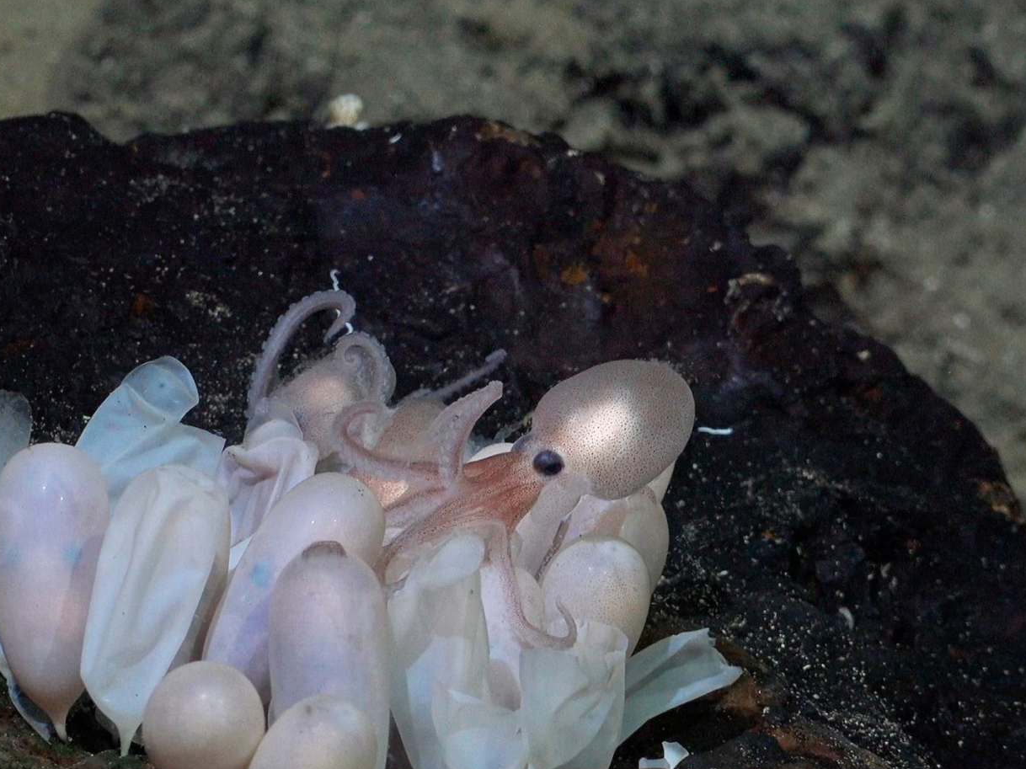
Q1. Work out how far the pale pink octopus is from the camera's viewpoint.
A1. approx. 0.272 m

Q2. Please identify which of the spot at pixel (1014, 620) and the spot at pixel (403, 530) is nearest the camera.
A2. the spot at pixel (403, 530)

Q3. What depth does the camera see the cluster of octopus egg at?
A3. approx. 0.241 m

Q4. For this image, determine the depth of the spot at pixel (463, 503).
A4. approx. 0.270 m

